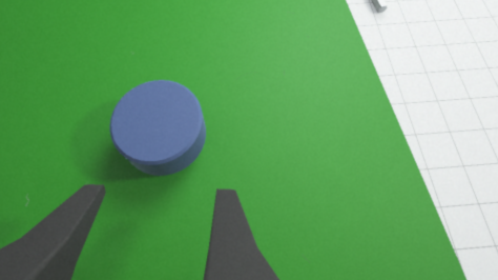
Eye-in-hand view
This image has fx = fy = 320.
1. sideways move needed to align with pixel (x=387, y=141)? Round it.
Right by 10 cm
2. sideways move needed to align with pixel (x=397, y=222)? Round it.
Right by 10 cm
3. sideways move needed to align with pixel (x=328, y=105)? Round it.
Right by 7 cm
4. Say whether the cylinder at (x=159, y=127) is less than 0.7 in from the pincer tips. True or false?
False
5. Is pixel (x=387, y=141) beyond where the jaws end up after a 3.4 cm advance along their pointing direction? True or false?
True
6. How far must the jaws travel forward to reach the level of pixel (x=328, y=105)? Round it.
Around 7 cm
